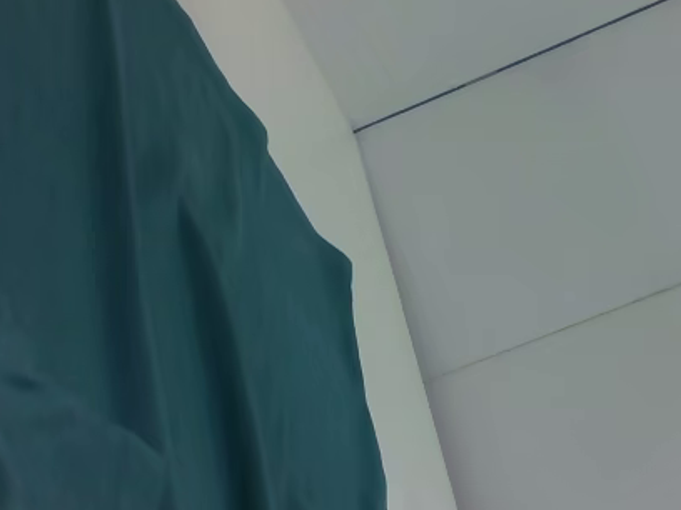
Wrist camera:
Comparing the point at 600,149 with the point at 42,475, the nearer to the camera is the point at 42,475.
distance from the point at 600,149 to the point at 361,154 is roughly 31.4 cm
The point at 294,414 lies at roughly 57.1 cm from the camera.
